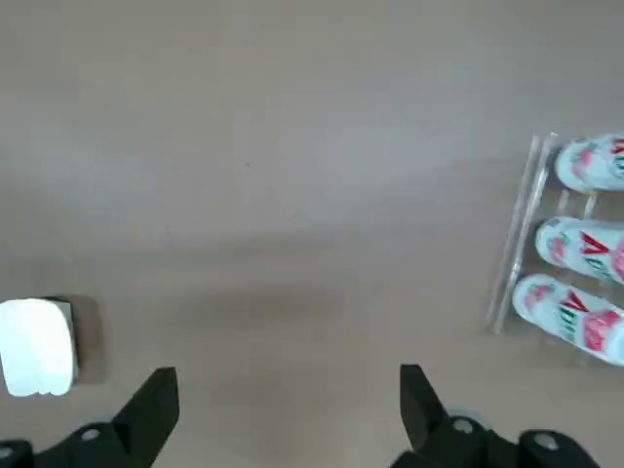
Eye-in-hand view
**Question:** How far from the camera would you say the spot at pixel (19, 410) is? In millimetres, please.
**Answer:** 627 millimetres

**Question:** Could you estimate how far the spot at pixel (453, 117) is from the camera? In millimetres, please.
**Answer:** 528 millimetres

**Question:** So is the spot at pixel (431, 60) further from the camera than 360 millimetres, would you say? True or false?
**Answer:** true

